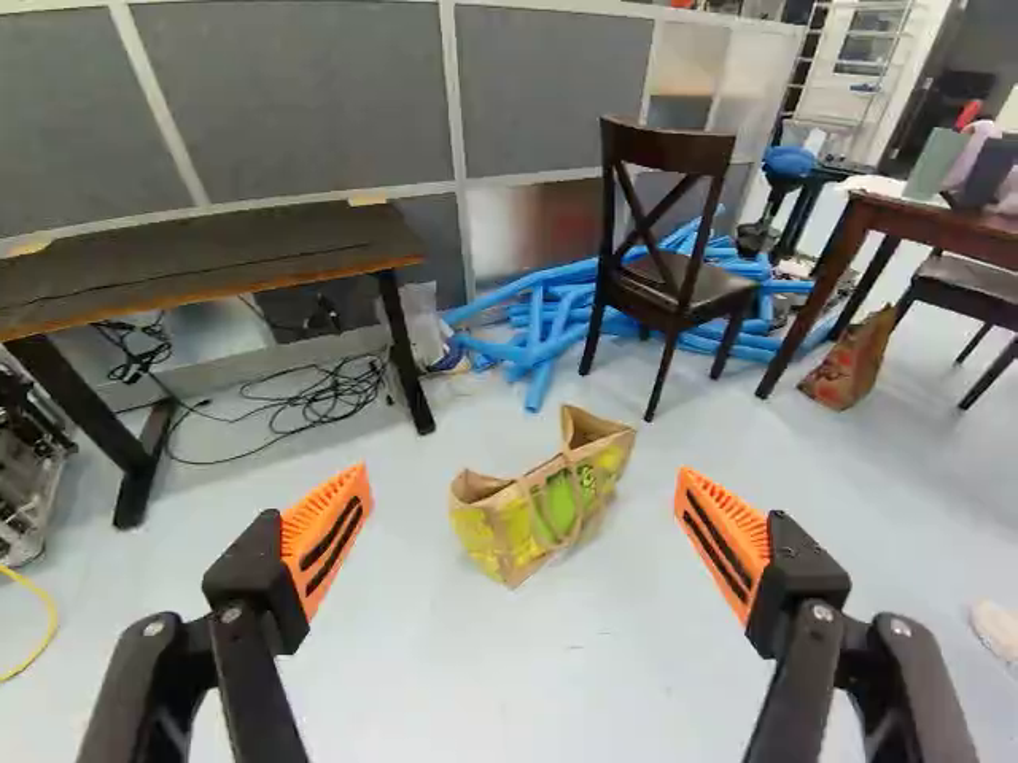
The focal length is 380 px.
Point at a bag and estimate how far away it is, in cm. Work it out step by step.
Position in the image: (511, 523)
Edge pixels: (465, 546), (629, 426)
Size in the image = √((629 - 465)² + (546 - 426)²) = 203 px
Physical size ≈ 51.8 cm
Depth = focal length · physical size / size in the image = 380 · 51.8 / 203 = 97.0 cm
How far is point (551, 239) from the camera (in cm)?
185.0
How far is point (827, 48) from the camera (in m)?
5.579
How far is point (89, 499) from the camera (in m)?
1.151
